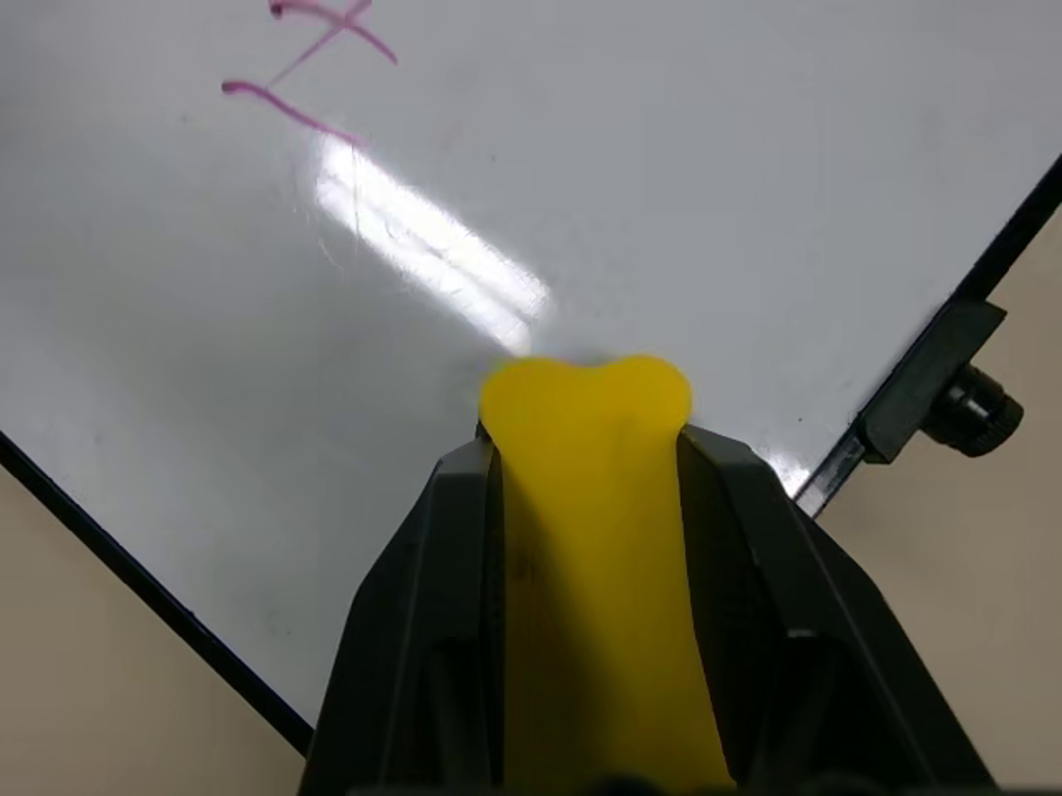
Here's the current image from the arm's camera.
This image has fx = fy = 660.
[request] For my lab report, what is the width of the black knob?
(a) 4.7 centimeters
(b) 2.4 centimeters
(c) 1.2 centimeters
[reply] c
